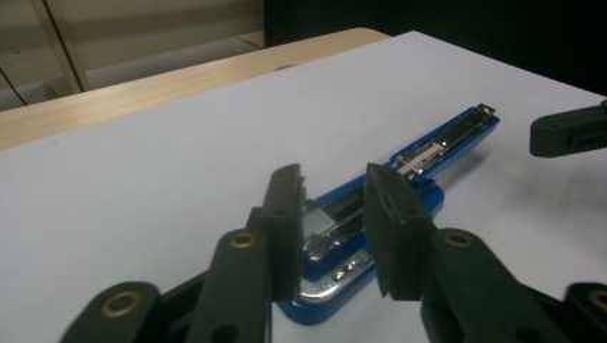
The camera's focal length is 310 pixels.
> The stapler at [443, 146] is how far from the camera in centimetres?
21.4 cm
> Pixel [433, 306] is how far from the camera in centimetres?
7.0 cm
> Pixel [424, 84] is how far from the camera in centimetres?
35.9 cm
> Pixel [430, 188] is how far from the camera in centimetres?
20.8 cm
